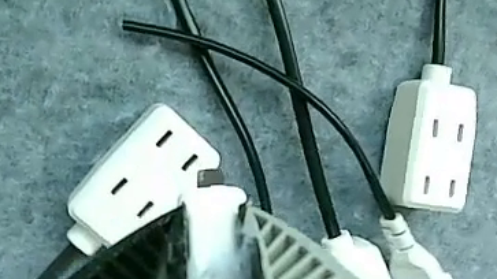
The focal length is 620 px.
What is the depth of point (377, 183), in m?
0.242
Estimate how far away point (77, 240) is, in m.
0.214
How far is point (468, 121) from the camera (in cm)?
24.2
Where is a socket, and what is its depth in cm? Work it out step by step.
Location: (140, 170)
Edge pixels: (76, 245), (192, 129)
Span in pixels = √((192 - 76)² + (245 - 129)²) = 164 px
True span ≈ 5.7 cm
Depth = focal length × true span / span in pixels = 620 × 5.7 / 164 = 21.5 cm
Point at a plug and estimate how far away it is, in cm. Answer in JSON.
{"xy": [212, 256], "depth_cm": 12.5}
